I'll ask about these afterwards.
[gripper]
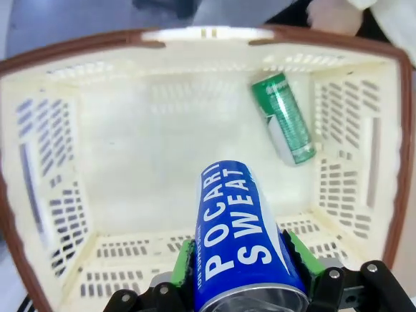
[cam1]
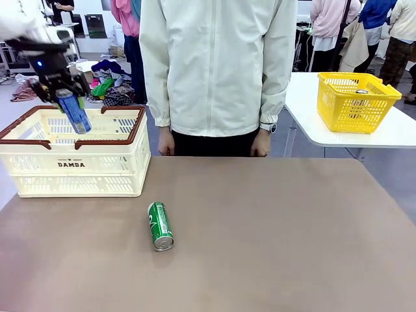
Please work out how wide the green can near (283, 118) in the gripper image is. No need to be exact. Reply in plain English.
About 50 millimetres, judging by the image.
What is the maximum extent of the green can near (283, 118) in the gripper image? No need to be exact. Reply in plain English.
Probably 127 millimetres.
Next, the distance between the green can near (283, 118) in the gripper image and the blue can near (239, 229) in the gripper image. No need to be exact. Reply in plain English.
Roughly 249 millimetres in a straight line.
